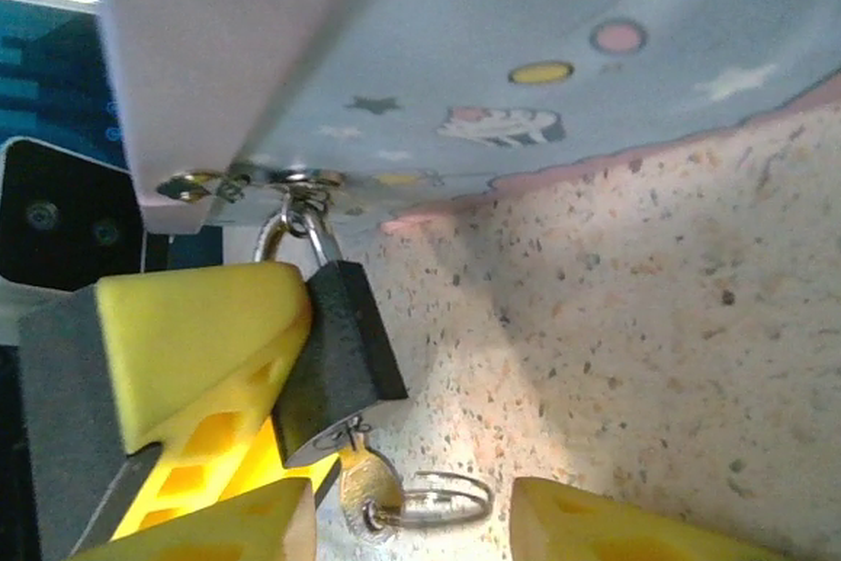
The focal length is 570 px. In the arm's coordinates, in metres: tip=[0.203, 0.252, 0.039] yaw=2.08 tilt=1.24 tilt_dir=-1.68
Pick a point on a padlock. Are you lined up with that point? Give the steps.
Padlock: pixel (343, 372)
Spot straight below the gripper: (414, 509)
Offset right in the picture ~ -0.005 m
Offset up in the picture ~ 0.022 m
Picture right, in the arm's axes = (cos(yaw), sin(yaw)) = (cos(2.08), sin(2.08)) = (-0.487, 0.873)
Picture up, in the arm's axes = (-sin(yaw), cos(yaw)) = (-0.873, -0.487)
Move = offset right * picture right + offset up * picture up = -0.005 * (-0.487, 0.873) + 0.022 * (-0.873, -0.487) = (-0.017, -0.015) m
New position = tip + move = (0.203, 0.252) + (-0.017, -0.015) = (0.186, 0.237) m
Length of the move = sqrt((-0.017)**2 + (-0.015)**2) = 0.023 m
Lined up (within 0.02 m)? 0.023 >= 0.02, so no
